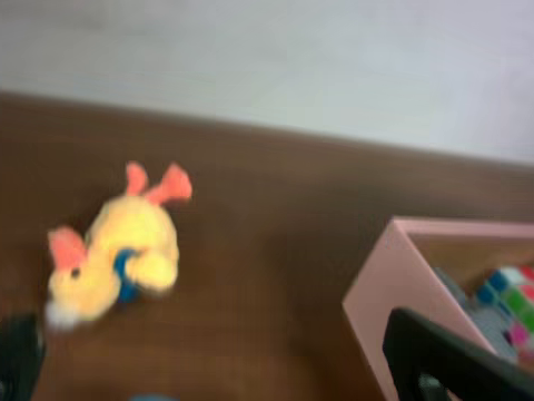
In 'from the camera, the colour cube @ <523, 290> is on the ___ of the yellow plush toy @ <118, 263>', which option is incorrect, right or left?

Left.

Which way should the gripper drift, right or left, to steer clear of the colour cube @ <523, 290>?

Left.

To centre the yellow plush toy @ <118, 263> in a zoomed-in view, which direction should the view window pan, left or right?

Left.

